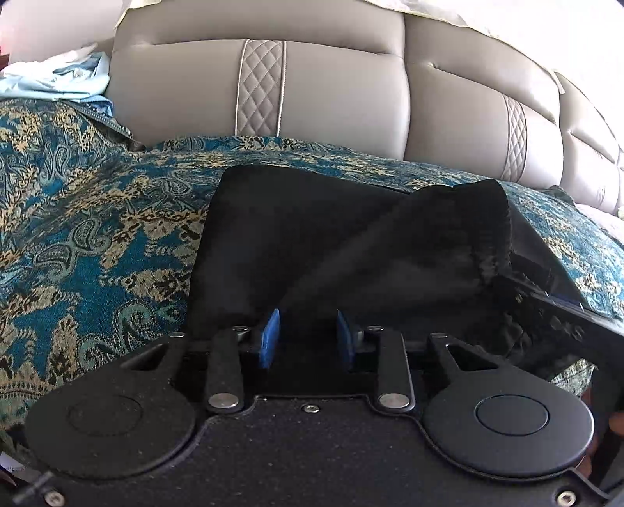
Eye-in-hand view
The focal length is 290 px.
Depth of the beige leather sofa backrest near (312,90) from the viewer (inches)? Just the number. 21
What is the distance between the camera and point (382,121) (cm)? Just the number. 58
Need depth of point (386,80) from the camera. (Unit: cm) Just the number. 56
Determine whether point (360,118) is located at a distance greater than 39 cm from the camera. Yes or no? Yes.
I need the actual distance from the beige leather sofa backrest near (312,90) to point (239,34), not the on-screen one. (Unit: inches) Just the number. 8
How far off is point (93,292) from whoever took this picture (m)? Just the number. 0.17
